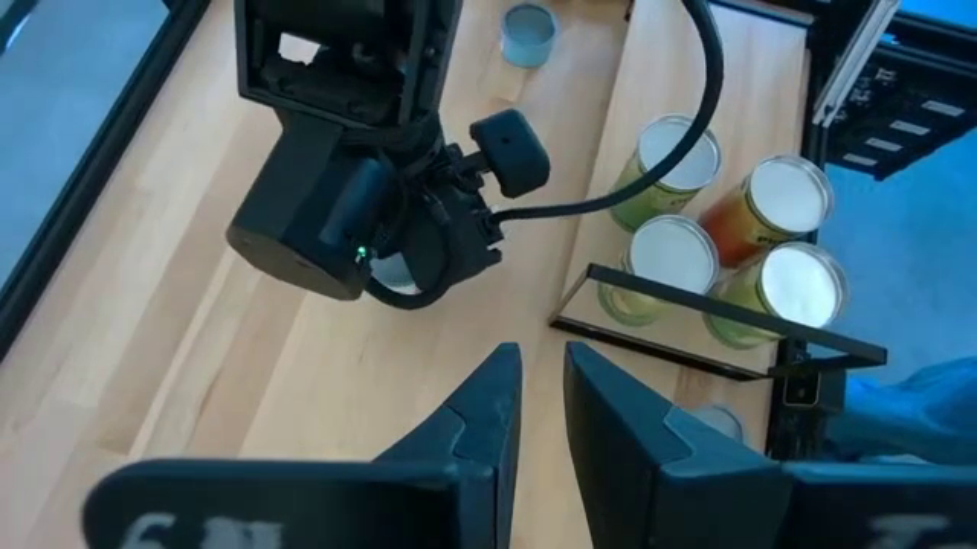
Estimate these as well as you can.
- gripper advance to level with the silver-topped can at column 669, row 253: 262 mm
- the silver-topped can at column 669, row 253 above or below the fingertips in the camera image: above
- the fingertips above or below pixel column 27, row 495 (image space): above
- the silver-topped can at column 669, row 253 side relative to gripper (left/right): right
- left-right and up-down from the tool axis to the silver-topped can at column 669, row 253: 122 mm to the right; 54 mm down
